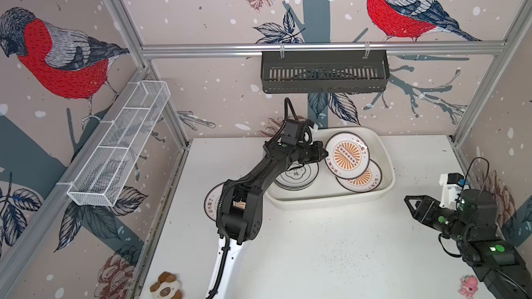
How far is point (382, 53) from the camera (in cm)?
93.3
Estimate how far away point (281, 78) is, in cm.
94.7
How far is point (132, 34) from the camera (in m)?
0.888
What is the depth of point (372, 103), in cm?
114.9
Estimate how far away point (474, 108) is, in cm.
112.7
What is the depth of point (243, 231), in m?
0.648
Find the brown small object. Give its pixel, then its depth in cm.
(167, 290), 81.6 cm
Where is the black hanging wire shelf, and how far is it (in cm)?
(305, 71), 108.0 cm
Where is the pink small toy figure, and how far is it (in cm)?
(469, 283), 83.3 cm
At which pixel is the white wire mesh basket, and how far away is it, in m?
(100, 180), 0.716 m
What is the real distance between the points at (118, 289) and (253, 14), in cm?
92.6
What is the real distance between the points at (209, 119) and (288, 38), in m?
0.487
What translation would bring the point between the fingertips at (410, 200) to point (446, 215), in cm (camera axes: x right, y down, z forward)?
4.0, 1.9, -12.2
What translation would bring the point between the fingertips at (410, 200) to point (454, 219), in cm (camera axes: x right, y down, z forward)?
5.0, 2.5, -13.4
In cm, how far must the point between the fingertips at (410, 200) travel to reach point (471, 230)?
21.6
